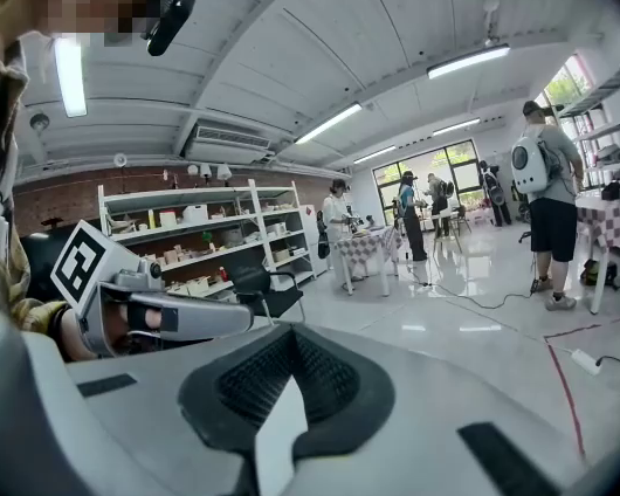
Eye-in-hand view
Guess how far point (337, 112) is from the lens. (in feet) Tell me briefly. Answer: Roughly 7.0 feet.
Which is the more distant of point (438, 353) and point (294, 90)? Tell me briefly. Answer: point (294, 90)
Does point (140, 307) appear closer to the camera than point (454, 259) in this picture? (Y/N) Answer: Y
